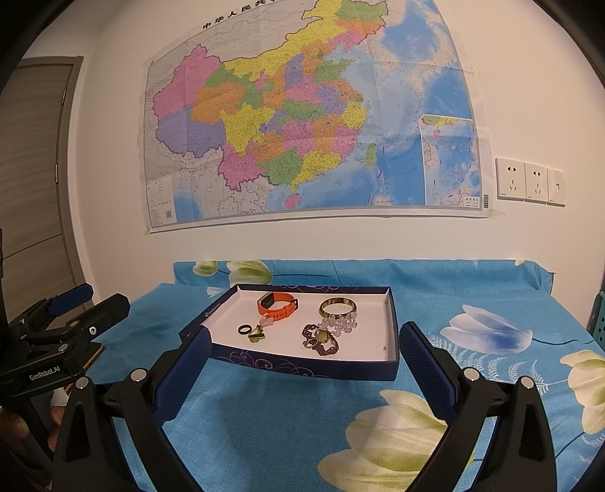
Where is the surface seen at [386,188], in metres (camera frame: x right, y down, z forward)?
(0.162, -0.145, 0.421)

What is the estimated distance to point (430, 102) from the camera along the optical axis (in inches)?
13.08

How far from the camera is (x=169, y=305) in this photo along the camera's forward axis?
436 mm

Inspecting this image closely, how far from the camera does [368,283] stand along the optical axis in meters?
0.459

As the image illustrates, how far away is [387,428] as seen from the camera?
0.538 feet

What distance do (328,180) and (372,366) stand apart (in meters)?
0.358

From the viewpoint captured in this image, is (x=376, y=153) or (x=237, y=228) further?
(x=237, y=228)

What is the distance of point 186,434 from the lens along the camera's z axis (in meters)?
0.164

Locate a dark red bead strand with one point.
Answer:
(321, 340)

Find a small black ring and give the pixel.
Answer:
(244, 329)

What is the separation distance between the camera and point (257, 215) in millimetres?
516

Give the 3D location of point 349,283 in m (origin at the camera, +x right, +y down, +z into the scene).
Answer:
(0.094, 0.044, 0.470)

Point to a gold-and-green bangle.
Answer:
(337,307)

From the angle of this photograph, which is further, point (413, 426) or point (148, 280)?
point (148, 280)

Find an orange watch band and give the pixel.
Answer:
[276, 305]

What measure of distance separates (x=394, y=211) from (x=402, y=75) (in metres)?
0.301

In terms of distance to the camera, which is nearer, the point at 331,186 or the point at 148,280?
the point at 331,186

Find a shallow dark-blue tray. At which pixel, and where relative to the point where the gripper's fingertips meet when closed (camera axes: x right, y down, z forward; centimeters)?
(302,365), offset (-0.2, 7.9, 11.3)

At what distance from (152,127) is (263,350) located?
2.345 feet

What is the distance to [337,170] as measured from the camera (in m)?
0.435

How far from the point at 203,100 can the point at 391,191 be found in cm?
51.5

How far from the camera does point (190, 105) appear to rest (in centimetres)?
46.6
